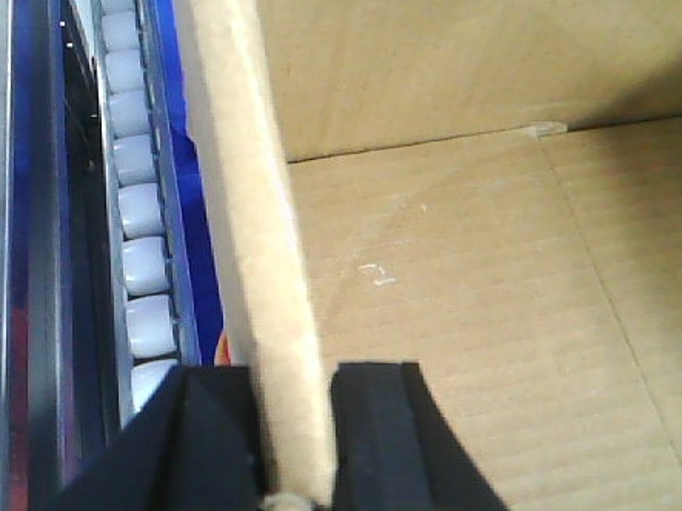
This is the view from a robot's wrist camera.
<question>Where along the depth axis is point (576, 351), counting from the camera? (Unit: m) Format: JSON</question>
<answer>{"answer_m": 0.319}</answer>
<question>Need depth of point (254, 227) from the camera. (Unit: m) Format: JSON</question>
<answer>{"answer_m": 0.107}</answer>
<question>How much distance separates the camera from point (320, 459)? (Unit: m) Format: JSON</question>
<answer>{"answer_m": 0.095}</answer>
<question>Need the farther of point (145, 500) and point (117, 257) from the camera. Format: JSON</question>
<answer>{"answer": "point (117, 257)"}</answer>
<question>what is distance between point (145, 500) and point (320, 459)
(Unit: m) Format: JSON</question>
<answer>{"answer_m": 0.023}</answer>
